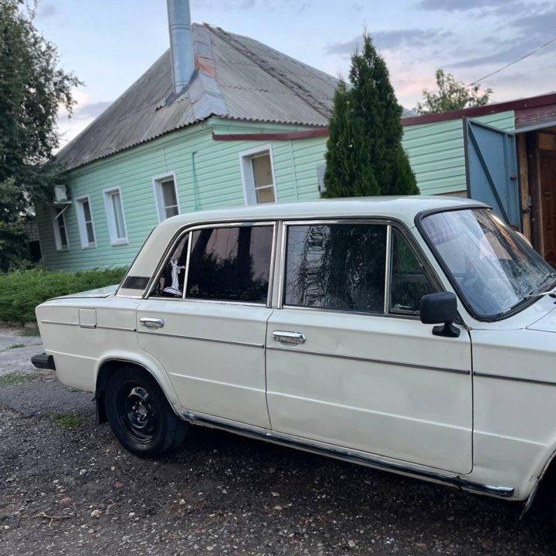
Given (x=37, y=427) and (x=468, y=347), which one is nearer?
(x=468, y=347)

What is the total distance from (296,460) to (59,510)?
1600mm

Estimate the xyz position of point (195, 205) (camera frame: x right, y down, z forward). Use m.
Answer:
(-2.12, -1.86, 13.90)

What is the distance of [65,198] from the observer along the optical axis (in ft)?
59.8

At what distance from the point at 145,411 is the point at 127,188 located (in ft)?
42.3

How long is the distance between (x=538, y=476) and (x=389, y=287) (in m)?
1.11

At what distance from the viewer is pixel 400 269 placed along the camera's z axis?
2.85 meters

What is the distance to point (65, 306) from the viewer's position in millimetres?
4352

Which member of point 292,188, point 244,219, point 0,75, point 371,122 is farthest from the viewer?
point 0,75

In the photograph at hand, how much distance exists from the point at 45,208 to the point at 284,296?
64.0 ft

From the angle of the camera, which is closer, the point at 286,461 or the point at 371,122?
the point at 286,461

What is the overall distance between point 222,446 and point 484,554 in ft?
6.94

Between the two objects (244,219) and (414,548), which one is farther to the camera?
(244,219)

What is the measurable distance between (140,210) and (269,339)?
43.6 feet

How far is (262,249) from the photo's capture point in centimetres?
339

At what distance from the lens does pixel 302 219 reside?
325 cm

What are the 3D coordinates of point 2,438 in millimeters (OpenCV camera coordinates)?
(-2397, 1395, 4688)

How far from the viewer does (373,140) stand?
304 inches

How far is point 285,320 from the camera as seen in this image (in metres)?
3.14

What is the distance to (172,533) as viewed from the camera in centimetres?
310

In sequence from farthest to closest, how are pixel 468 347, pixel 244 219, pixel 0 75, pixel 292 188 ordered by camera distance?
pixel 0 75 > pixel 292 188 > pixel 244 219 > pixel 468 347

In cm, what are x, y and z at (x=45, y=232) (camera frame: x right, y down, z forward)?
(-896, -177, 2072)

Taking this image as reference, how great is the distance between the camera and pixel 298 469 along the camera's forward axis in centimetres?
376
